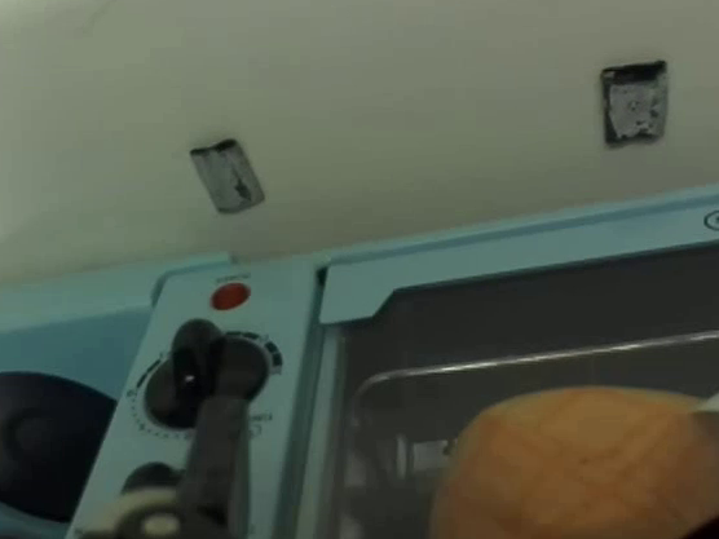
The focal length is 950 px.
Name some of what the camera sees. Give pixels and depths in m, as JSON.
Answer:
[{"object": "toaster oven", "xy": [583, 241], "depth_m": 0.276}]

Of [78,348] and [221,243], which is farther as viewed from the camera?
[221,243]

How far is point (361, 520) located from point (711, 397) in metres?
0.088

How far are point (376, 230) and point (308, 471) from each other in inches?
4.76

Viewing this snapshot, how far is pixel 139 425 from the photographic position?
258mm

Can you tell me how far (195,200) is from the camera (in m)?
0.335

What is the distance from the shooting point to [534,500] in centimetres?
20.5

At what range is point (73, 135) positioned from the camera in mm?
322

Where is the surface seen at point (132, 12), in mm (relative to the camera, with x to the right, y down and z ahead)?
(-71, -80, 295)

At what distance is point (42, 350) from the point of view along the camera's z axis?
1.063ft

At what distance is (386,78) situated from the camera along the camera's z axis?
30.3 centimetres

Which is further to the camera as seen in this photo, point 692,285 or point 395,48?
point 395,48

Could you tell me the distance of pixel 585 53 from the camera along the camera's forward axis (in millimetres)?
295

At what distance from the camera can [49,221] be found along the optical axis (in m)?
0.345

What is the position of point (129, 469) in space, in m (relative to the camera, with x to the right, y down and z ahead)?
(-0.060, 0.053, 0.244)

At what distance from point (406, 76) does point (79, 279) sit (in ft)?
0.454

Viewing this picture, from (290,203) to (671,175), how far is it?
0.418ft
